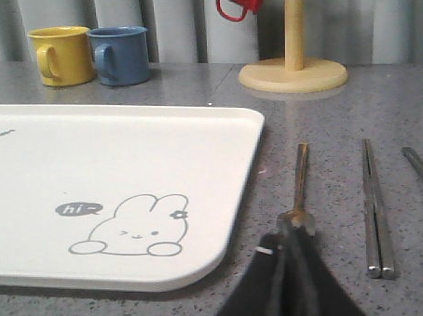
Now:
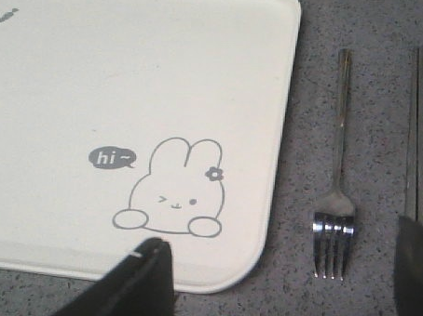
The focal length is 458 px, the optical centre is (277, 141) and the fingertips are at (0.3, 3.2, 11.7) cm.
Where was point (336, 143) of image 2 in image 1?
[297, 193]
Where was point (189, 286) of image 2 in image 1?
[140, 288]
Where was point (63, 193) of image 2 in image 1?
[24, 233]
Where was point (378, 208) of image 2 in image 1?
[340, 232]
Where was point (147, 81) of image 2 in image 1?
[122, 164]
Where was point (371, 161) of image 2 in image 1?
[330, 203]
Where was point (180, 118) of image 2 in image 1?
[149, 183]
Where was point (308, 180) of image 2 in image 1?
[271, 217]
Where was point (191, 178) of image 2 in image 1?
[155, 218]
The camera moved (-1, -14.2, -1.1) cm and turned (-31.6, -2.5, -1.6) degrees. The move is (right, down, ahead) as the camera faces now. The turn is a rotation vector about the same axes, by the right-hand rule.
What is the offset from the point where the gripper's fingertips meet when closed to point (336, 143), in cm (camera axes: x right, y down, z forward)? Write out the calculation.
Match in image 1: (297, 193)
Lens distortion: small
Corrected for the turn = (297, 193) rotated by (31.6, 2.5, 1.6) degrees = (323, -73)
Parallax in y = -73 - 143 = -216 px
Pixels from centre = -73 - 141 = -214 px
Depth = (focal length · move down - pixels from centre · move ahead) / parallax = (458 · (-14.2) - (-214) · (-1.1)) / (-216) = (-6503.6 - 235.4) / (-216) = -6739 / (-216) = 31.2 cm
Right of the camera = (x - centre x) · depth / focal length = (336 - 277) · 31.2 / 458 = 4.0 cm
Down from the camera = (y - centre y) · depth / focal length = (143 - 141) · 31.2 / 458 = 0.1 cm
From the fingertips = (right, down, depth) - fingertips = (4.0, 0.1, 31.2) - (0.3, 3.2, 11.7) = (3.7, -3.1, 19.5) cm
Between the fingers? no
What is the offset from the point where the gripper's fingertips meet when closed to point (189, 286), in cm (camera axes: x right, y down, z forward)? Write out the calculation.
Match in image 1: (140, 288)
Lens distortion: small
Corrected for the turn = (140, 288) rotated by (31.6, 2.5, 1.6) degrees = (164, 25)
Parallax in y = 25 - 286 = -261 px
Pixels from centre = 25 - 141 = -116 px
Depth = (focal length · move down - pixels from centre · move ahead) / parallax = (458 · (-14.2) - (-116) · (-1.1)) / (-261) = (-6503.6 - 127.6) / (-261) = -6631.2 / (-261) = 25.4 cm
Right of the camera = (x - centre x) · depth / focal length = (189 - 277) · 25.4 / 458 = -4.9 cm
Down from the camera = (y - centre y) · depth / focal length = (286 - 141) · 25.4 / 458 = 8.0 cm
From the fingertips = (right, down, depth) - fingertips = (-4.9, 8.0, 25.4) - (0.3, 3.2, 11.7) = (-5.2, 4.8, 13.7) cm
Between the fingers? no
